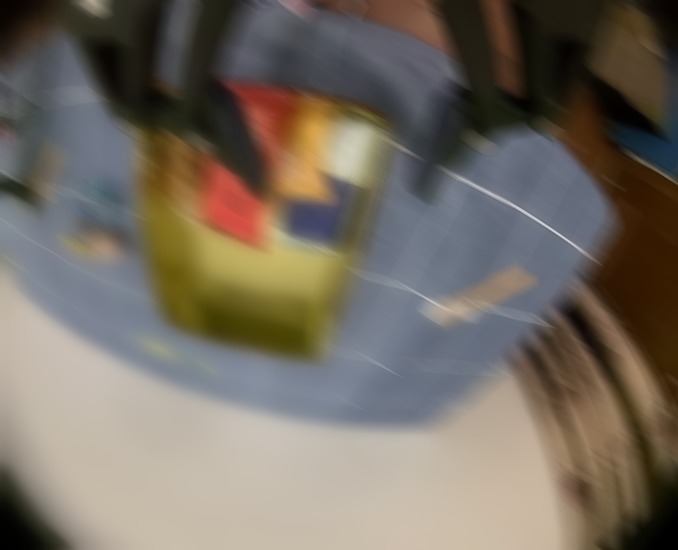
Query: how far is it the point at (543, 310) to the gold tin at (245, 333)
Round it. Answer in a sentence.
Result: A straight line from the point at (543, 310) to the gold tin at (245, 333) would be 16 inches long.
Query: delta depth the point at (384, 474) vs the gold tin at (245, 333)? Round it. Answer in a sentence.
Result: The distance from the camera to the point at (384, 474) exceeds that to the gold tin at (245, 333) by 5 inches.
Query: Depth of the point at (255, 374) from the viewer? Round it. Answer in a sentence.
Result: The camera sees the point at (255, 374) at a depth of 14 inches.
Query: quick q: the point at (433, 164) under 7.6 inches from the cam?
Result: yes
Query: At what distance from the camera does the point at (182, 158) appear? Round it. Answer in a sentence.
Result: In this image, the depth of the point at (182, 158) is roughly 6 inches.
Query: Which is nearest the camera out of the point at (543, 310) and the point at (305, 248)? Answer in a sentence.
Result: Checking the point at (543, 310) against the point at (305, 248), the one with less depth is the point at (305, 248).
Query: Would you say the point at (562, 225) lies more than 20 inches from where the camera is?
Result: no
